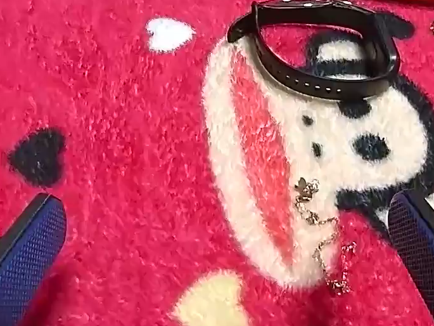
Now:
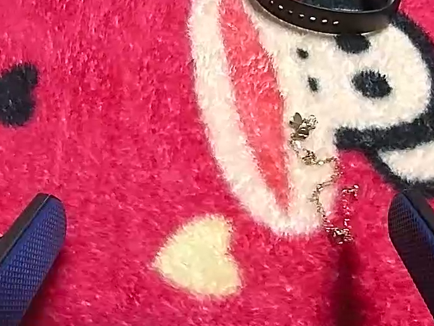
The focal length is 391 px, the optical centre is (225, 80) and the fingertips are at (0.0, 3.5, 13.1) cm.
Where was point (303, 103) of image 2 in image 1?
[307, 167]
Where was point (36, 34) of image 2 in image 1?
[60, 100]
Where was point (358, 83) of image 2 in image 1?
[358, 147]
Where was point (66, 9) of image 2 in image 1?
[88, 76]
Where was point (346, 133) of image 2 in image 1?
[346, 195]
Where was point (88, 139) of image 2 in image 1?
[113, 202]
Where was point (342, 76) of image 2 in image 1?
[344, 141]
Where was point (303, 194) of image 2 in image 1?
[306, 251]
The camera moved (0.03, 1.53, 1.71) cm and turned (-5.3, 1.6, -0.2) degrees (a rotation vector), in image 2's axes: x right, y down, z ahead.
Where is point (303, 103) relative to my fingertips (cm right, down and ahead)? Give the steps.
Same point in image 1: (307, 167)
Lens distortion: too large to triangulate
Depth by eye ≈ 16.8 cm
Right of the camera = (x - centre x) * depth / focal length = (303 - 225) * 16.8 / 391 = 3.4 cm
Down from the camera = (y - centre y) * depth / focal length = (103 - 80) * 16.8 / 391 = 1.0 cm
Offset = (right, down, depth) - fingertips = (3.4, 1.0, 16.8) - (0.0, 3.5, 13.1) = (3.4, -2.5, 3.7) cm
Between the fingers? no
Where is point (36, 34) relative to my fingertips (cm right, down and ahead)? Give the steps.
Same point in image 1: (60, 100)
Lens distortion: too large to triangulate
Depth by eye ≈ 18.1 cm
Right of the camera ≈ -9.6 cm
Down from the camera ≈ -2.3 cm
Offset = (right, down, depth) - fingertips = (-9.6, -2.3, 18.1) - (0.0, 3.5, 13.1) = (-9.6, -5.8, 5.0) cm
Between the fingers? no
